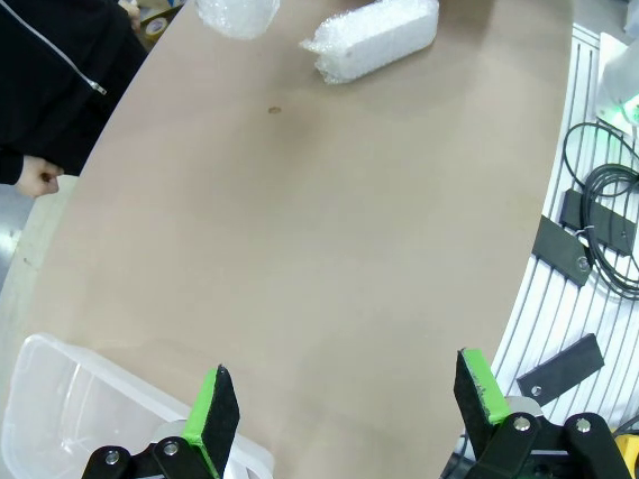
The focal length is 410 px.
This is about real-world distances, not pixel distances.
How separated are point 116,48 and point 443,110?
54.4 centimetres

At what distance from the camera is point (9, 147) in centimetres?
53.8

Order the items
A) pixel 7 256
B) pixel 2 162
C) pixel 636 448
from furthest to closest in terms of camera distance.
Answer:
pixel 7 256 > pixel 2 162 > pixel 636 448

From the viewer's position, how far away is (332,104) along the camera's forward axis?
497mm

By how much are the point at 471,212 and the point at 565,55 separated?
0.309 m

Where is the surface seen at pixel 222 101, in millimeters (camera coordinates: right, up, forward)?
(-129, 186, 516)

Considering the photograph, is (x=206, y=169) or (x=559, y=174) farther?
(x=559, y=174)

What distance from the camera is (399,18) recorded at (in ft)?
1.402

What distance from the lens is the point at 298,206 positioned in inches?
18.66

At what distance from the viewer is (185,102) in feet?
1.713

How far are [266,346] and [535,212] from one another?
1.166ft

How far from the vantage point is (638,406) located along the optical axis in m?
0.496

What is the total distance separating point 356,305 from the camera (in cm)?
44.4

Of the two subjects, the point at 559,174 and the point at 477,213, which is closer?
the point at 477,213

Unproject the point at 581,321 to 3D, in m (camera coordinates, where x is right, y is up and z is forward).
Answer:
(0.416, -0.127, 0.543)

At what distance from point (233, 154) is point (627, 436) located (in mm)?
711

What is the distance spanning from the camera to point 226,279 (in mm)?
464

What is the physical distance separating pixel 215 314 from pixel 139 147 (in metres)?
0.256

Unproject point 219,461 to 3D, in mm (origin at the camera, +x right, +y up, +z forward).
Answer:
(-30, -65, 105)

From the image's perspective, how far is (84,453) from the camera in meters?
0.433

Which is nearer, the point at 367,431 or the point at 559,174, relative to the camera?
the point at 367,431

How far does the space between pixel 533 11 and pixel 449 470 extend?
702 mm

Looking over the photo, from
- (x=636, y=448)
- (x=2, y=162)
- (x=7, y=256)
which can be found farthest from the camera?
(x=7, y=256)
